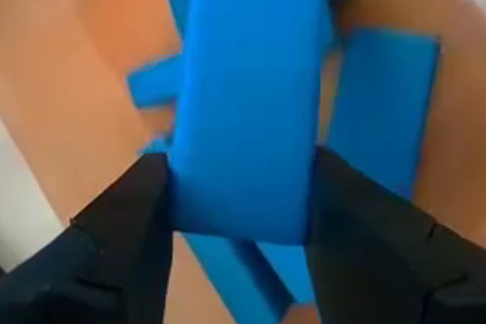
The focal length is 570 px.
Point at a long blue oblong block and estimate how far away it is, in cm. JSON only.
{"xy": [240, 154], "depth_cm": 9.5}
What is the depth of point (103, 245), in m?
0.068
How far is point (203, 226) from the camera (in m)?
0.093
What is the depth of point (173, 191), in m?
0.095
